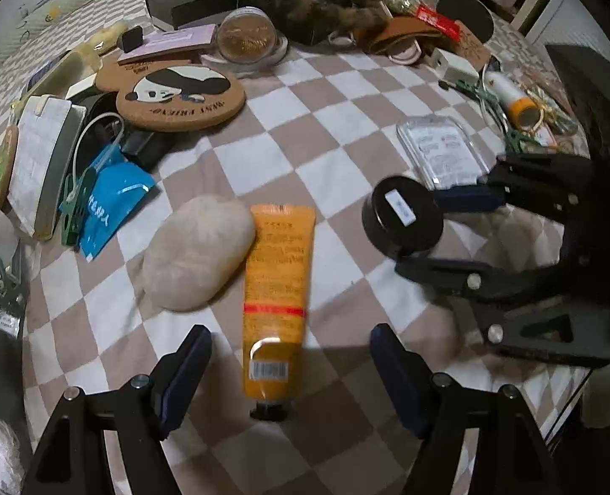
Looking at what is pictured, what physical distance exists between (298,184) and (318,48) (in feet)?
0.600

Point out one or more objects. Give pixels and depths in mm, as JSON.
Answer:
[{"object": "pale oval stone", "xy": [197, 252], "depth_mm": 116}, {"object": "tin", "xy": [402, 216], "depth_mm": 133}, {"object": "panda cork coaster", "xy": [180, 92], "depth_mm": 141}, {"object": "orange tube", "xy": [277, 284], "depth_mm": 123}]

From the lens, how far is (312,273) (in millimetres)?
135

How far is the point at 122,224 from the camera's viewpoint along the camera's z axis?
12.9cm

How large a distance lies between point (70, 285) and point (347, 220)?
18.1 cm

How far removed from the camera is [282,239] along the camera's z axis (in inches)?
5.19

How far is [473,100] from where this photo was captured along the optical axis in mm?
228

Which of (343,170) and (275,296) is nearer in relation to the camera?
(275,296)

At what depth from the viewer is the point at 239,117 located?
164 mm

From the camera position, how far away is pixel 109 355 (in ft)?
0.347

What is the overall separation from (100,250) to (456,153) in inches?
10.72

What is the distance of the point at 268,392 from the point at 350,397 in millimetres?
43

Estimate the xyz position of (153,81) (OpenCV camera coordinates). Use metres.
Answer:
(-0.112, -0.129, 0.142)

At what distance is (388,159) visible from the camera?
0.552ft

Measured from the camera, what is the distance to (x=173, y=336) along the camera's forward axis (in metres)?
0.116

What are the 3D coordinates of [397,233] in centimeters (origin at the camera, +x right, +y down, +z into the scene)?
(4.8, -0.8, 13.0)

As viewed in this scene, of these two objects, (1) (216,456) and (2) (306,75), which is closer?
(1) (216,456)

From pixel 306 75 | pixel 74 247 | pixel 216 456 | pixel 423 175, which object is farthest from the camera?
pixel 306 75
